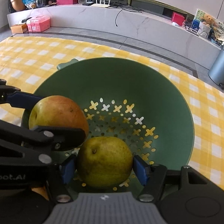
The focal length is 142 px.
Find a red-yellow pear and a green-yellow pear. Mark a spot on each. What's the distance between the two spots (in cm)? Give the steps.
Red-yellow pear: at (58, 113), depth ≈ 12.3 cm
Green-yellow pear: at (104, 162), depth ≈ 11.9 cm
Offset across the image ≈ 6.0 cm
Depth offset = 12.3 - 11.9 = 0.4 cm
Total distance = √(offset across the image² + depth offset²) = √(6.0² + 0.4²) = 6.0 cm
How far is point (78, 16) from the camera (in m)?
1.274
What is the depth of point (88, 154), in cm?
12.4
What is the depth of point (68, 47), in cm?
37.2
